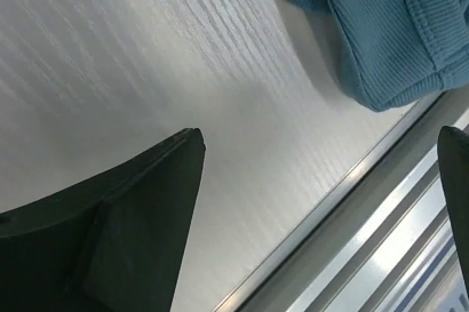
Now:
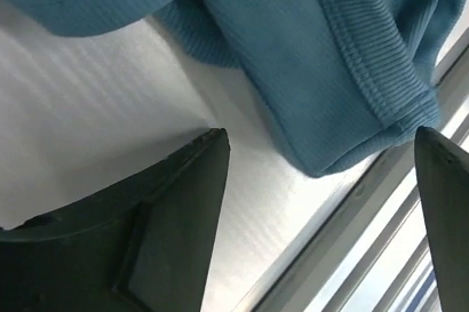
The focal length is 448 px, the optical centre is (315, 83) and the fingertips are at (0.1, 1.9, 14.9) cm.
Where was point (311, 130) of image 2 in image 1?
[378, 67]
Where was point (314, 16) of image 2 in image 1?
out of view
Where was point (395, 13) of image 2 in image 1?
out of view
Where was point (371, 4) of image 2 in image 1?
out of view
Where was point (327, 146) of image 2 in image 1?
[389, 82]
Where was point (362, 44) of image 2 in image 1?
out of view
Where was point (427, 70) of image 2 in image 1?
out of view
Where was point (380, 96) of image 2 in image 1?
[435, 42]
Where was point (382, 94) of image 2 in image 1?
[437, 40]
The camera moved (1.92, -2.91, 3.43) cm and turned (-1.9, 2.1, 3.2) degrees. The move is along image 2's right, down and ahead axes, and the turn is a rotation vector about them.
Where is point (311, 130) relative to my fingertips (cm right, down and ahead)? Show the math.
Match in image 1: (378, 67)
Lens distortion: small
With the camera's turn undone = (378, 67) rotated by (1.9, -2.1, -3.2) degrees = (360, 49)
Shift in y = 49 − 130 = -81 px
Pixels from centre = 49 − 83 = -34 px
Depth = (focal length × move down − pixels from centre × move ahead) / shift = (448 × (-2.91) − (-34) × 3.43) / (-81) = (-1303.68 − (-116.62)) / (-81) = -1187.06 / (-81) = 14.7 cm
Right of the camera = (x − centre x) × depth / focal length = (311 − 315) × 14.7 / 448 = -0.1 cm
Down from the camera = (y − centre y) × depth / focal length = (130 − 83) × 14.7 / 448 = 1.5 cm
From the fingertips = (right, down, depth) − fingertips = (-0.1, 1.5, 14.7) − (0.1, 1.9, 14.9) = (-0.2, -0.4, -0.2) cm
Between the fingers? yes
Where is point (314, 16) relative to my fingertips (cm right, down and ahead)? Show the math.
Match in image 1: out of view, so can't triangulate
Estimated depth ≈ 13.4 cm
Right of the camera = (x − centre x) × depth / focal length = (314 − 315) × 13.4 / 448 = 0.0 cm
Down from the camera = (y − centre y) × depth / focal length = (16 − 83) × 13.4 / 448 = -2.0 cm
From the fingertips = (right, down, depth) − fingertips = (0.0, -2.0, 13.4) − (0.1, 1.9, 14.9) = (-0.1, -3.9, -1.5) cm
Between the fingers? no
